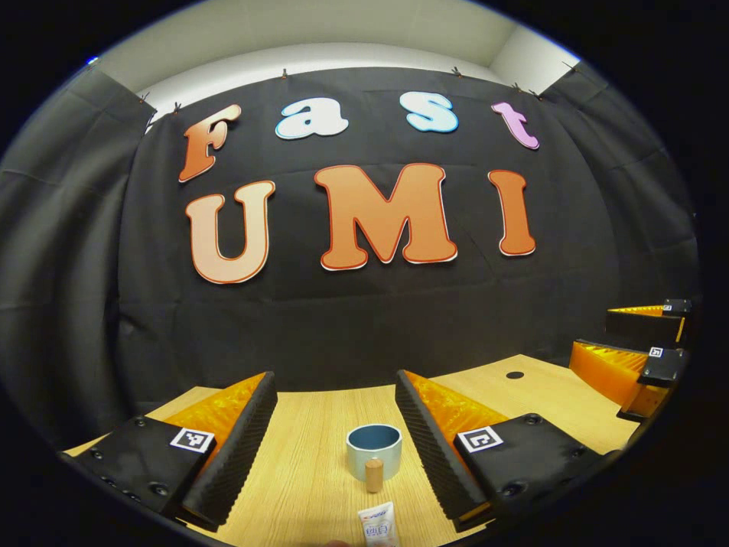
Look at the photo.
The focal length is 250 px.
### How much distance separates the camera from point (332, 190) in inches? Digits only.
24.9

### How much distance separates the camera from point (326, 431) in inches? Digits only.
15.8

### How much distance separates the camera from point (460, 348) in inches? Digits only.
26.4

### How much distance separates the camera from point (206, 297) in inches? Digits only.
23.6

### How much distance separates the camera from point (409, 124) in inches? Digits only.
26.8

